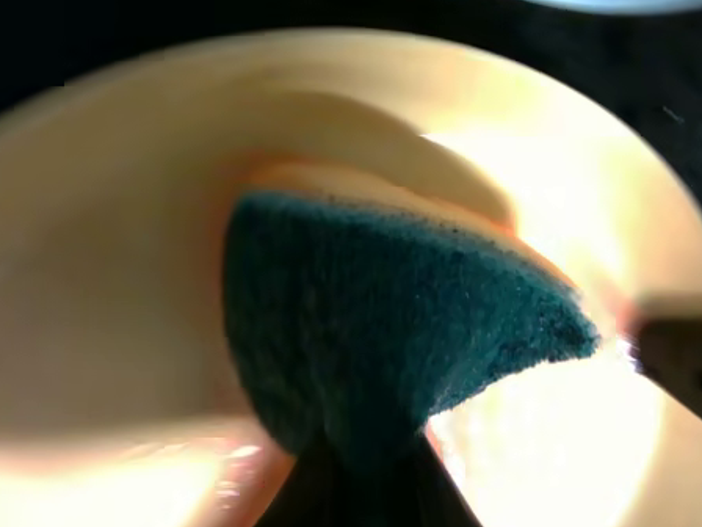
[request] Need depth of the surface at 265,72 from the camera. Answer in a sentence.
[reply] The distance between the lens and the surface at 265,72 is 8.9 cm.
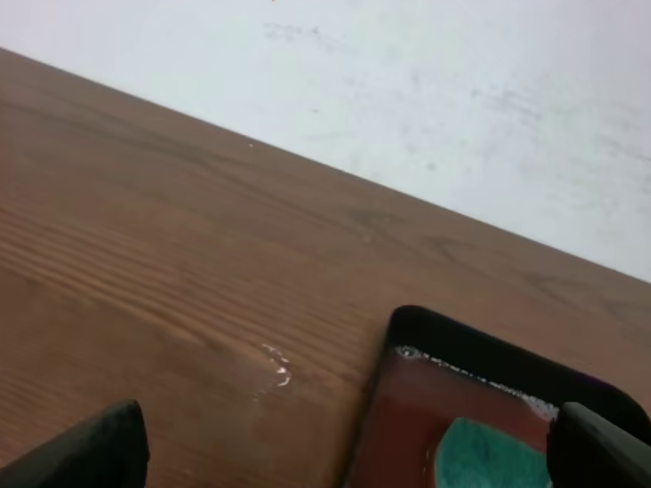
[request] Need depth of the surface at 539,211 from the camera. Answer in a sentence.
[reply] The distance between the lens and the surface at 539,211 is 57.4 cm.
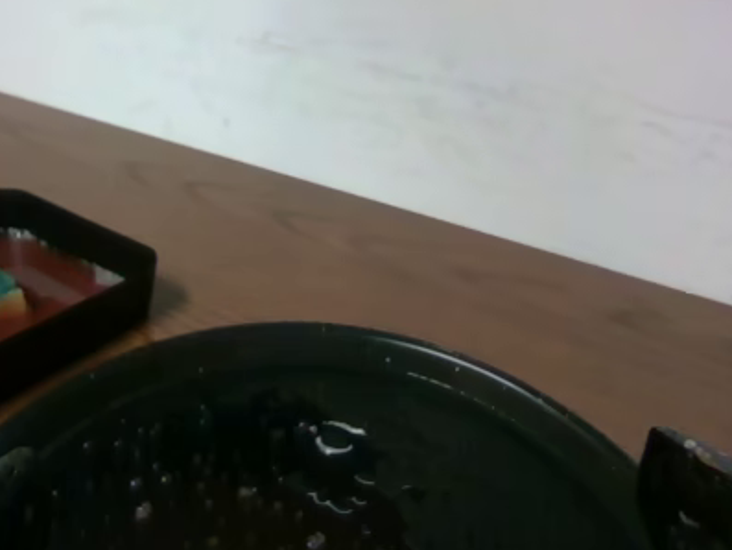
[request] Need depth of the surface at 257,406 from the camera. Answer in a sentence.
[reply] The distance between the lens and the surface at 257,406 is 34.4 cm.
